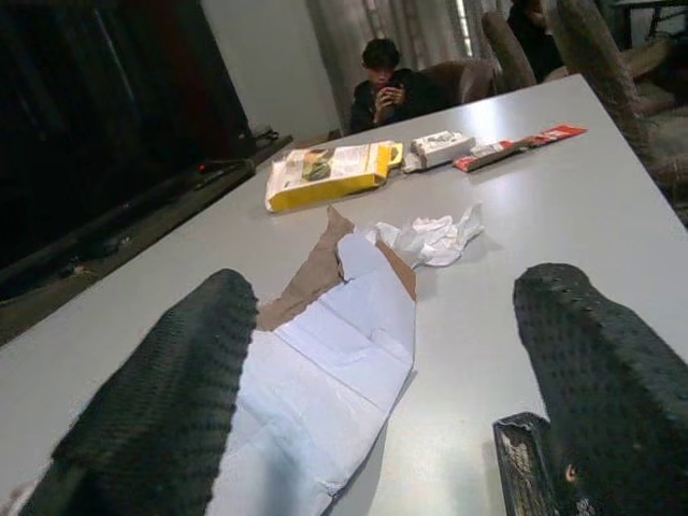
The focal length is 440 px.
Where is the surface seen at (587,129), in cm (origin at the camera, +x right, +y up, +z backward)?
(30.6, 16.5, -54.9)

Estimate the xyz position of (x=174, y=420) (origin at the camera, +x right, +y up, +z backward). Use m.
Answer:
(-0.024, -0.023, -0.061)

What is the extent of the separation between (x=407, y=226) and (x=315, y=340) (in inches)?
9.28

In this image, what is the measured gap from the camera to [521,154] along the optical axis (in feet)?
1.796

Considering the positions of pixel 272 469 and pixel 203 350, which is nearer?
pixel 203 350

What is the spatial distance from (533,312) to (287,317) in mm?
184

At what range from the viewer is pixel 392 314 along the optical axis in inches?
11.15

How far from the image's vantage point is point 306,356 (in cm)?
23.7

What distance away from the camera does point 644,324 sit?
0.225 ft

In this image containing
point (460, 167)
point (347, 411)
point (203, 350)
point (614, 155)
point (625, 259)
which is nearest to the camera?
point (203, 350)

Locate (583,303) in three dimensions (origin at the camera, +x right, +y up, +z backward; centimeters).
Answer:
(4.1, -0.8, -7.5)

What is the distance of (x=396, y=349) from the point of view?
264 mm

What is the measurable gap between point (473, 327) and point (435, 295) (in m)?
0.051

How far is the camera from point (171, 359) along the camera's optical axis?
6.6 cm

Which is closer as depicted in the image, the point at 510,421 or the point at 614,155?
the point at 510,421

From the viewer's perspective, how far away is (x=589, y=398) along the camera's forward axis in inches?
2.79

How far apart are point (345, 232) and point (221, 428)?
0.218m

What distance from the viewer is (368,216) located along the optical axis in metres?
0.523

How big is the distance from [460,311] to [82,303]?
1.680 ft

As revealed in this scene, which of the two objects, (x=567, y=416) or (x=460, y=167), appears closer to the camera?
(x=567, y=416)

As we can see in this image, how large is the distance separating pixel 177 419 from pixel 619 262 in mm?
308

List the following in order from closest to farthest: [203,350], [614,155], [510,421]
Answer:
[203,350] < [510,421] < [614,155]

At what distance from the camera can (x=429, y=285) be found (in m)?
0.336
